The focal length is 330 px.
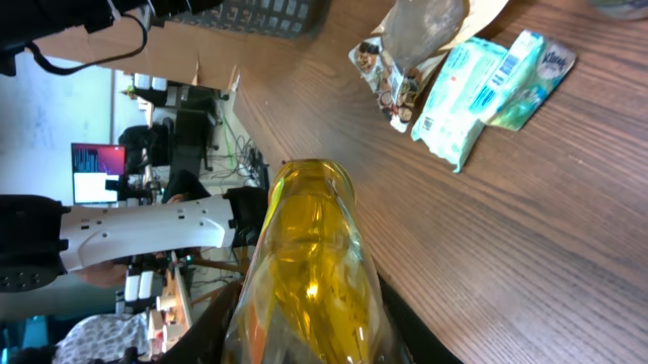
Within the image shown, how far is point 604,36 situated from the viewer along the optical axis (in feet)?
0.830

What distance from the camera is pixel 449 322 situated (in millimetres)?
359

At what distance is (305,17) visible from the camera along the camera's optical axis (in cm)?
54.6

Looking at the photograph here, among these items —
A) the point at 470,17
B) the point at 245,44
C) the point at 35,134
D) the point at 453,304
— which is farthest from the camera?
the point at 35,134

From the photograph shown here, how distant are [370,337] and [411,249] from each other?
0.361m

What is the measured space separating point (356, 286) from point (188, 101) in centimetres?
253.8

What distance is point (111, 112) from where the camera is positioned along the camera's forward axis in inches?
118.20

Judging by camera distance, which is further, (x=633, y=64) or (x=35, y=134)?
(x=35, y=134)

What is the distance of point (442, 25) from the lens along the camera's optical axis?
334mm

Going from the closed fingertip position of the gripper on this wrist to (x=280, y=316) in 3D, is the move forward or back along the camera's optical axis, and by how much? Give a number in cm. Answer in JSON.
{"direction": "back", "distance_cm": 2.3}

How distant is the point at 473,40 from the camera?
0.320 m

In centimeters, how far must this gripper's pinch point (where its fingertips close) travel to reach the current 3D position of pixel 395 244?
35.2

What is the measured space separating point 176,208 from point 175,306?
1524 mm

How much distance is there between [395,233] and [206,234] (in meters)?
0.257

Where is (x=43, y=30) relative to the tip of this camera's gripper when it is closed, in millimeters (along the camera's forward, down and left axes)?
(108, -128, 174)

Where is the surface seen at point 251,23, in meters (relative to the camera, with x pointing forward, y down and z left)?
(0.512, -0.246, 0.109)

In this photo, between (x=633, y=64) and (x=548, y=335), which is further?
(x=548, y=335)

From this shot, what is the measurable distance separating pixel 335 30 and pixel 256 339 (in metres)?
0.566

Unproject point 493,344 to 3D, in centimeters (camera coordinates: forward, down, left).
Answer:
(31.7, 16.1, -16.9)

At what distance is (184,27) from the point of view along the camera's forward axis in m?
0.841

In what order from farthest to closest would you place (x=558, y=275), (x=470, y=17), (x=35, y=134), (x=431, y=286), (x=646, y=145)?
(x=35, y=134), (x=431, y=286), (x=470, y=17), (x=558, y=275), (x=646, y=145)

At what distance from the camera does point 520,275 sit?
298mm

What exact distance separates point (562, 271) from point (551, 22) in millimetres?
215

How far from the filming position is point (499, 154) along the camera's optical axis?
12.55 inches

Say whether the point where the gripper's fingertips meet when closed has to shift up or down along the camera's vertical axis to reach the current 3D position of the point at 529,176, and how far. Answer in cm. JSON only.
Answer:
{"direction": "up", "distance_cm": 3.8}

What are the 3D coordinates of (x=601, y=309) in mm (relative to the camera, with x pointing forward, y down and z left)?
(249, 100, -216)

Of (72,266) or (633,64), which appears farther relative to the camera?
(72,266)
